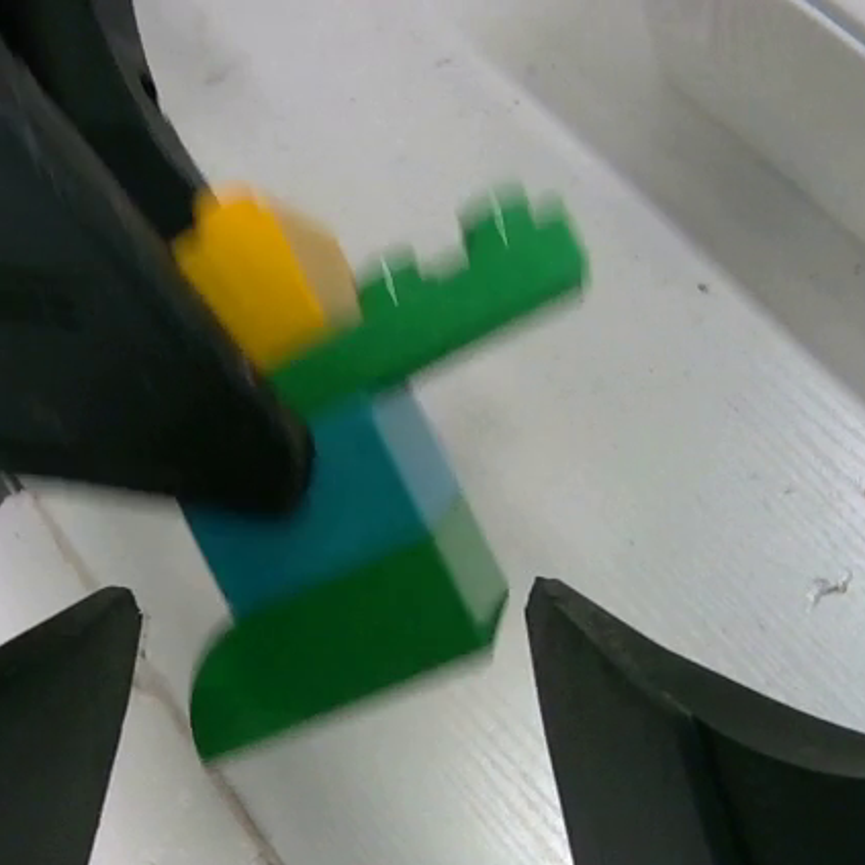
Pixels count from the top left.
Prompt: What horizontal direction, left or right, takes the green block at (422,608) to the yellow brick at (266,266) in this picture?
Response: left

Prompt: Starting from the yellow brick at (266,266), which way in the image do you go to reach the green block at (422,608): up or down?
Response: down

